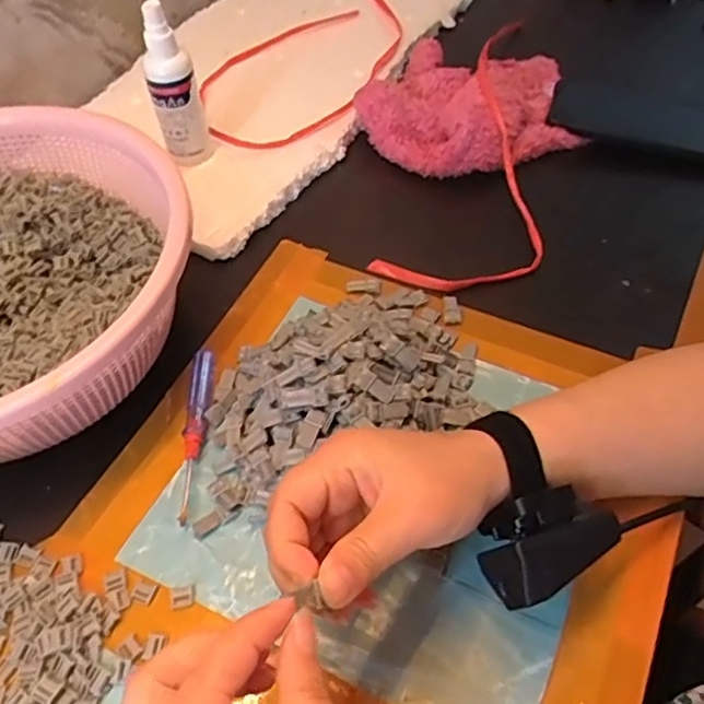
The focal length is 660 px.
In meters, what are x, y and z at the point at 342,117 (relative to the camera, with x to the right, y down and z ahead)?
(-0.008, -0.205, 0.579)

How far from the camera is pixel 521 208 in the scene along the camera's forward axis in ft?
1.682

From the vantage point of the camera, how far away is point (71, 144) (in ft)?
1.598

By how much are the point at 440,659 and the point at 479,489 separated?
10.8 centimetres

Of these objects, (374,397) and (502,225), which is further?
(502,225)

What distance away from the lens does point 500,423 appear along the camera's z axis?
342 millimetres

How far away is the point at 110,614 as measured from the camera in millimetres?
361

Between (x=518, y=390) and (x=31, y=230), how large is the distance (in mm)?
367

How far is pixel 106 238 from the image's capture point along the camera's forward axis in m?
0.485

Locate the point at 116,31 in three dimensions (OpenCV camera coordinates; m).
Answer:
(-0.220, -0.299, 0.616)

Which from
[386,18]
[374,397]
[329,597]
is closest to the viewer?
[329,597]

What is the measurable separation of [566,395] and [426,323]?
0.452 feet

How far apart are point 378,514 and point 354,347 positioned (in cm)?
14.8

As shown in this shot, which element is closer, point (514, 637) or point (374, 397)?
point (514, 637)

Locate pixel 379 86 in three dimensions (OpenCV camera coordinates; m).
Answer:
(0.023, -0.222, 0.554)

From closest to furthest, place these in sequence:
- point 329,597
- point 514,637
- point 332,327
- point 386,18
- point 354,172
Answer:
1. point 329,597
2. point 514,637
3. point 332,327
4. point 354,172
5. point 386,18

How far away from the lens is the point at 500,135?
1.756 ft

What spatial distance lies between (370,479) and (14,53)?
48.9cm

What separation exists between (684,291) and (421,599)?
0.315 m

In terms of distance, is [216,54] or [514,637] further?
[216,54]

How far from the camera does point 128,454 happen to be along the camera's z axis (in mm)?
419

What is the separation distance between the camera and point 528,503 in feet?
1.042

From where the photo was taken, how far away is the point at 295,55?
62.5 cm
